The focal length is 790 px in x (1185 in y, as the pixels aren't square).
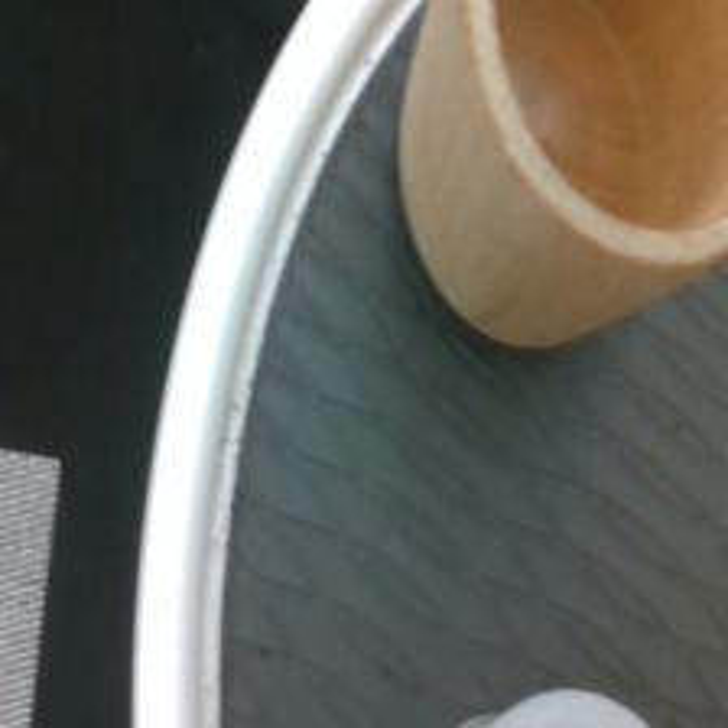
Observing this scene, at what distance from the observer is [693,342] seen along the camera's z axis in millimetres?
196

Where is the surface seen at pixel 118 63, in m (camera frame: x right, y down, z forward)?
(-0.117, -0.092, 0.367)

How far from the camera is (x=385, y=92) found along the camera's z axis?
0.190m

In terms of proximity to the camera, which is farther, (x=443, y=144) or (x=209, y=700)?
(x=209, y=700)

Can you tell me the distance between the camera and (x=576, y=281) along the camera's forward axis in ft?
0.434

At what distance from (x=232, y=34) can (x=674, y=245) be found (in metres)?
0.290

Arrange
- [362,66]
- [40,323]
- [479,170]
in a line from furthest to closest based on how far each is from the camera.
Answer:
1. [40,323]
2. [362,66]
3. [479,170]

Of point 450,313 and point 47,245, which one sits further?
point 47,245

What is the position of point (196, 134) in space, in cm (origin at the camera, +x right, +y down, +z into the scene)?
(-8.2, -7.0, 36.6)

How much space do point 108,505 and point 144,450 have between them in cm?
2.1

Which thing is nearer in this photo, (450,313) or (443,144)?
(443,144)

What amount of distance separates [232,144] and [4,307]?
4.27 inches

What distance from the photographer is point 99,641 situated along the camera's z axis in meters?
0.333

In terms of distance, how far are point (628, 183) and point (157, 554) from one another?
0.371ft

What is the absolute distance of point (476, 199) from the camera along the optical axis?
0.449 feet

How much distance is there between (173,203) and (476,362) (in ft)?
0.699

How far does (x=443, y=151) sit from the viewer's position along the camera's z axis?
5.63 inches

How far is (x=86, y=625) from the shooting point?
334mm

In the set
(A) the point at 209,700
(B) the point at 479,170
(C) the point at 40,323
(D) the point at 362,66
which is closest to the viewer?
(B) the point at 479,170

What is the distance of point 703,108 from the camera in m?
0.157

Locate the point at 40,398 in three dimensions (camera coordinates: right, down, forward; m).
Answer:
(-0.143, 0.009, 0.344)

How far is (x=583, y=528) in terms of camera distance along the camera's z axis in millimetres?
187
